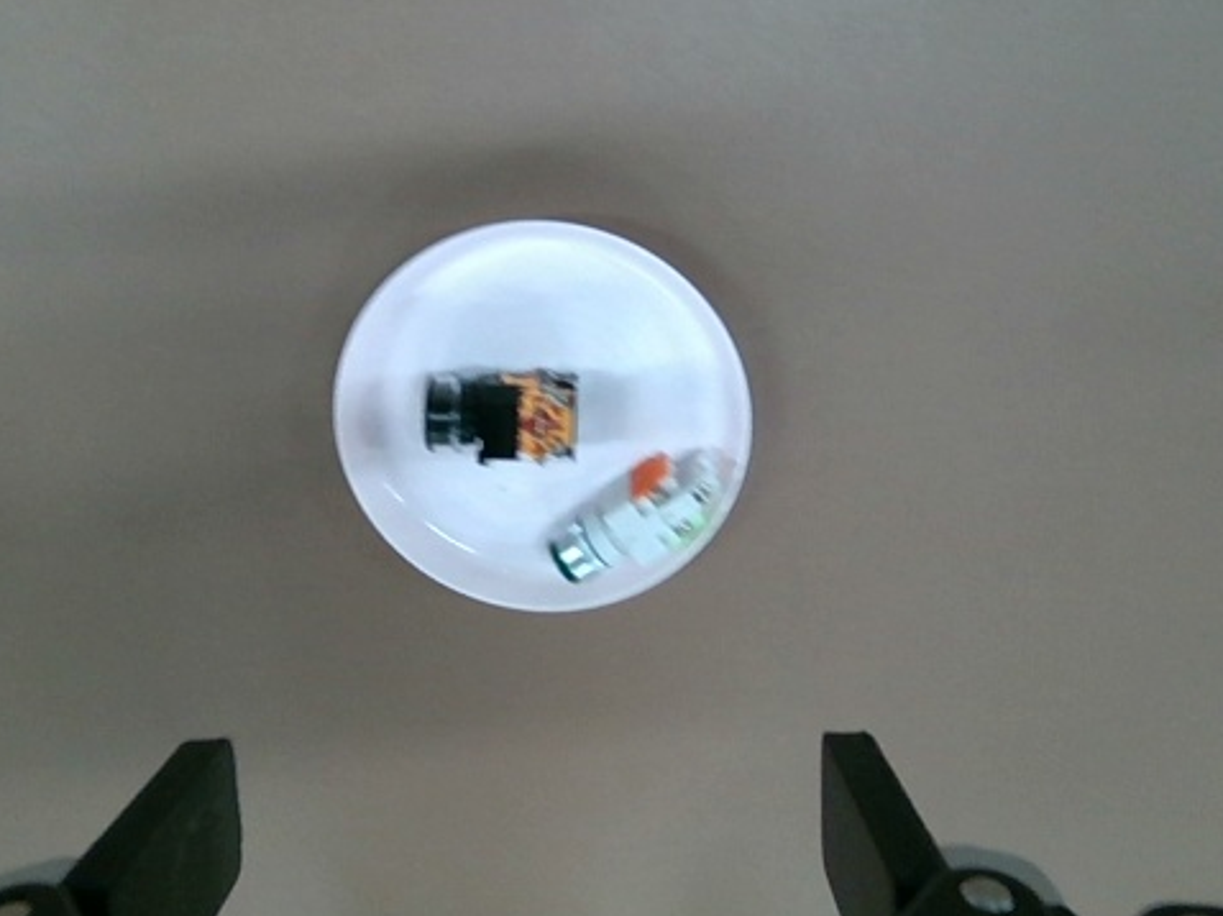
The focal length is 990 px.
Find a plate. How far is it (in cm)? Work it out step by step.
Position in the image: (505, 298)
Edges: (336, 415), (750, 415)
Size in the image = 750 - 336 = 414 px
True size ≈ 18.6 cm
Distance = focal length * true size / size in the image = 990 * 18.6 / 414 = 44.5 cm
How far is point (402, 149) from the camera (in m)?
0.423
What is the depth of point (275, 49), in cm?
41.1
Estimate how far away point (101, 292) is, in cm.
44.7
